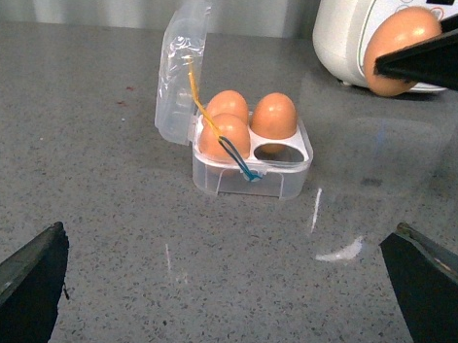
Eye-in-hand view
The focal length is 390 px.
Query: For alignment with the box near (250, 171), would you move the gripper left or right?
Result: Right
Query: how far from the egg near (401, 48) are the gripper tips right now
No need to be exact.
Result: About 18 cm
Query: Please tell me the depth of the box near (250, 171) as seen from the camera. No need to be exact.
Result: About 30 cm
